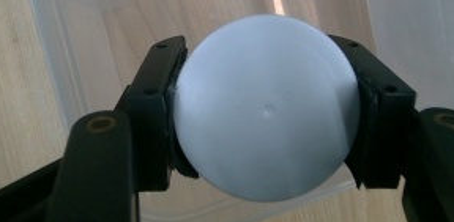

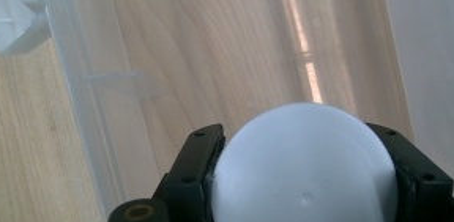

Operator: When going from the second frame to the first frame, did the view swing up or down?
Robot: down
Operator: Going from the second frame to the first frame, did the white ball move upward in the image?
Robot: yes
